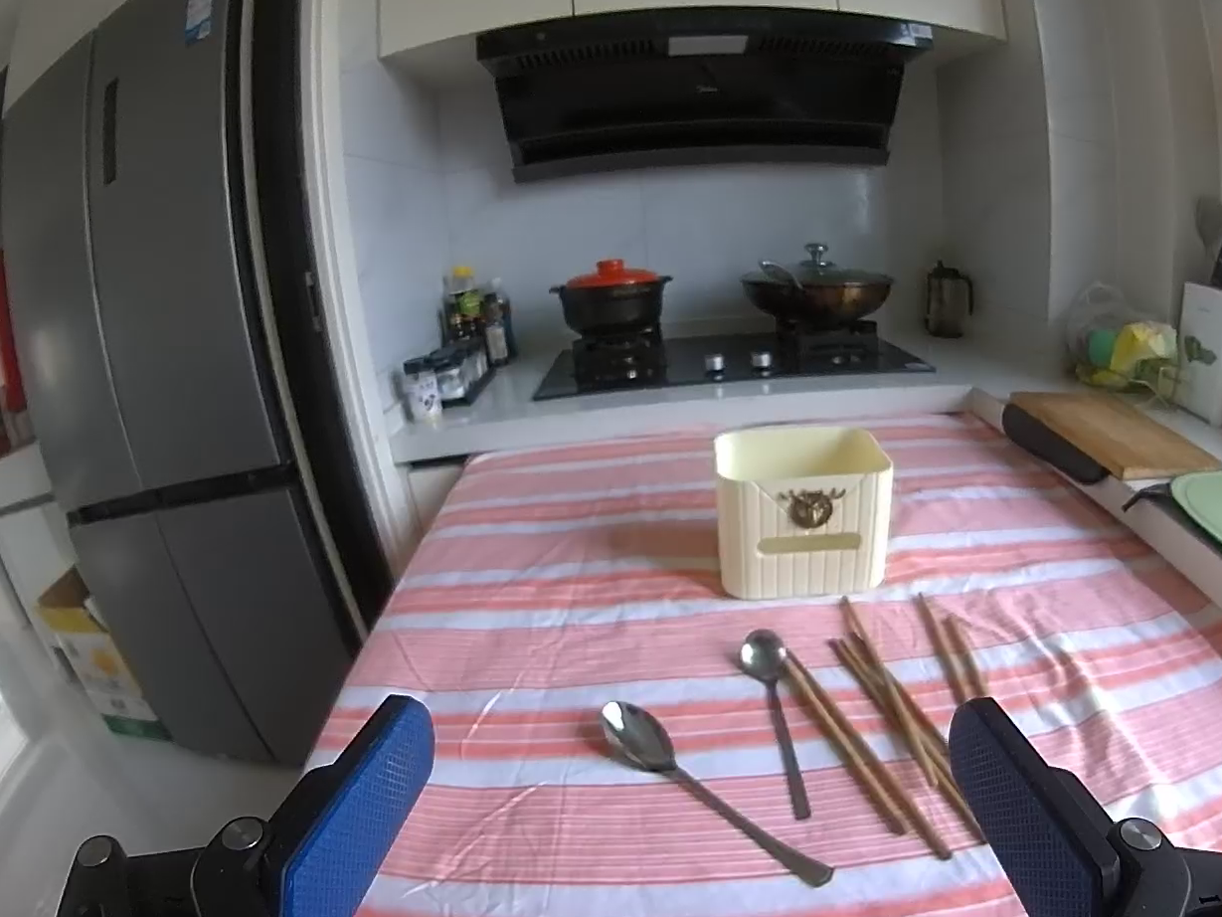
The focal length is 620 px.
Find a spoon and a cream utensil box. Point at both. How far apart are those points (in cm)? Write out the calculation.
Spoon: at (630, 728), depth ≈ 41.7 cm
Cream utensil box: at (801, 494), depth ≈ 52.3 cm
Offset across the image ≈ 21.9 cm
Depth offset = 52.3 - 41.7 = 10.6 cm
Total distance = √(offset across the image² + depth offset²) = √(21.9² + 10.6²) = 24.3 cm
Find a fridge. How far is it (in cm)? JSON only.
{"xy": [210, 566], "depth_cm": 96.6}
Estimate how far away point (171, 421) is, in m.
0.833
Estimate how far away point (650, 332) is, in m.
1.201
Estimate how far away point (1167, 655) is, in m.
0.426
